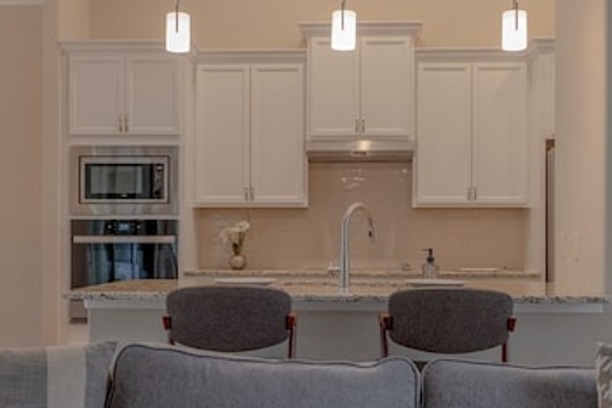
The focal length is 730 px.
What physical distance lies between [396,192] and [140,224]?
72.9 inches

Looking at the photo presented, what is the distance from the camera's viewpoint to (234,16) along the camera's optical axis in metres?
5.44

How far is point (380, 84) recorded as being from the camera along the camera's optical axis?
4.91 m

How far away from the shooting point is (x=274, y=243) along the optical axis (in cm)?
536

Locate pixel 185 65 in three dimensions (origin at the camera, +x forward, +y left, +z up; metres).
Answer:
(4.90, 0.79, 0.91)

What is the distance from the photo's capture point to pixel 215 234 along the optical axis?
17.5ft

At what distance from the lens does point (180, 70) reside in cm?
486

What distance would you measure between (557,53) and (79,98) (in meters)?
3.00

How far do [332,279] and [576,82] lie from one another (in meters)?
2.13

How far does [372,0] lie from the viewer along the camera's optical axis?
5385 millimetres

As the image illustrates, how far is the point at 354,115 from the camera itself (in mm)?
4921

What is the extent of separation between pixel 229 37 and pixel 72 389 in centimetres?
432

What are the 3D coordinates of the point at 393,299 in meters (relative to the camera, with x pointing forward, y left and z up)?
(2.60, -0.31, -0.34)

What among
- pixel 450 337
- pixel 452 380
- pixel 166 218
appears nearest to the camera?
pixel 452 380

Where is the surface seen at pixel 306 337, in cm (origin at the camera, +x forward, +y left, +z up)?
(303, 0, -56)

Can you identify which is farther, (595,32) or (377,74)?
(377,74)

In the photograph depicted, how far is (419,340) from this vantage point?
8.45ft

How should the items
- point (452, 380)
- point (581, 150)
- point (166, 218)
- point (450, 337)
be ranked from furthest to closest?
point (166, 218)
point (581, 150)
point (450, 337)
point (452, 380)

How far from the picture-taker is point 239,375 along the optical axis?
1.51 m

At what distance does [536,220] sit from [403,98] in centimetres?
120

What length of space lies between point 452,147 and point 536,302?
2303 millimetres

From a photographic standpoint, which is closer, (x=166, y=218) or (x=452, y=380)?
(x=452, y=380)

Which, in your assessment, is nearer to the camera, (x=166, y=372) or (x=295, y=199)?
(x=166, y=372)
